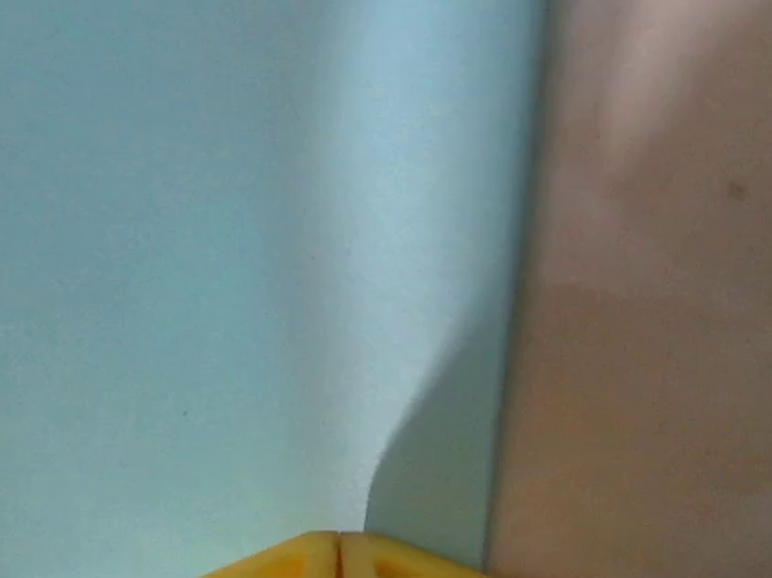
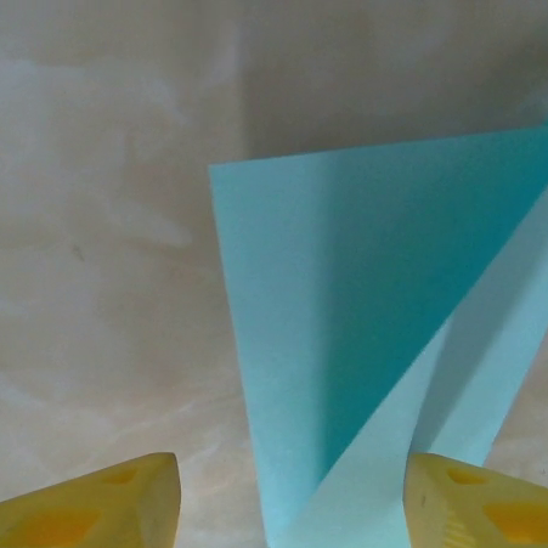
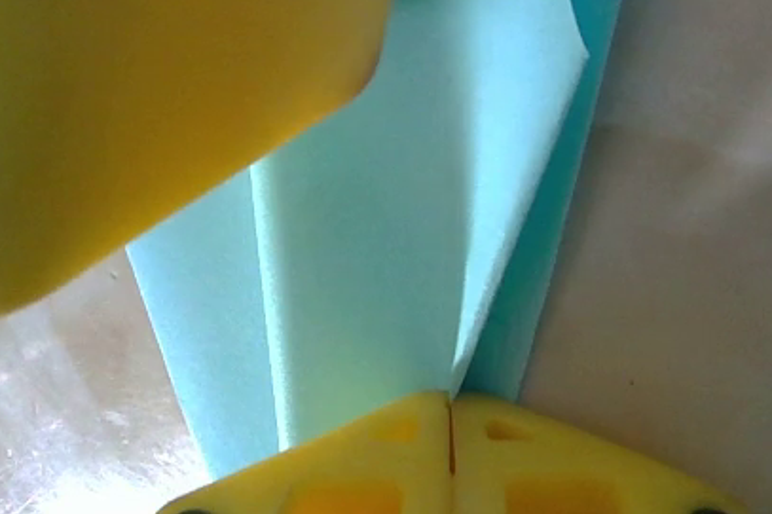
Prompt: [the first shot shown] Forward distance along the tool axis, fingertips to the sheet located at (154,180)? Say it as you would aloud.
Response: three centimetres

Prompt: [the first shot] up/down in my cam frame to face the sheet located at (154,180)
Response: up

